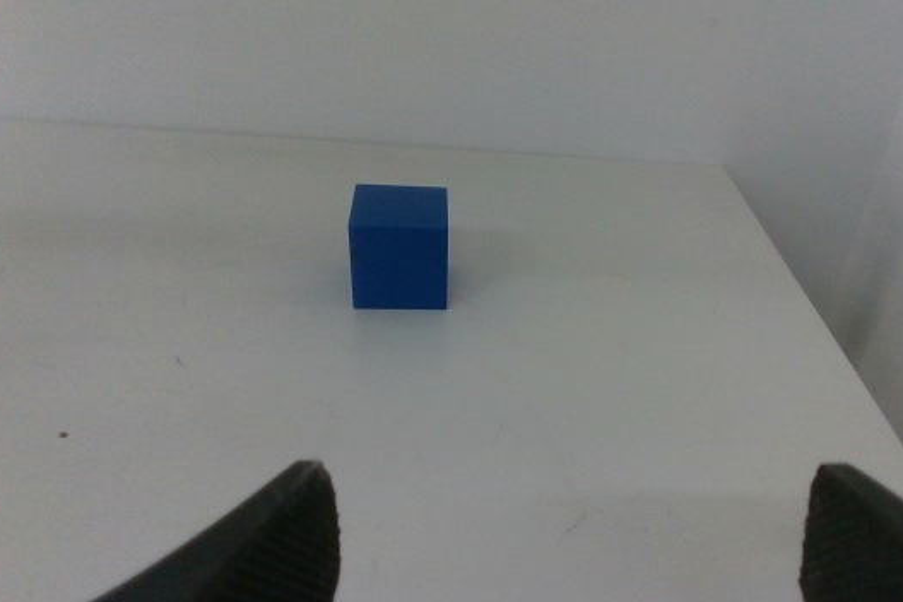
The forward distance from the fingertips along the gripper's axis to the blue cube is 31.2 centimetres.
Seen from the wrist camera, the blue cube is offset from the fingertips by 8.0 centimetres left.
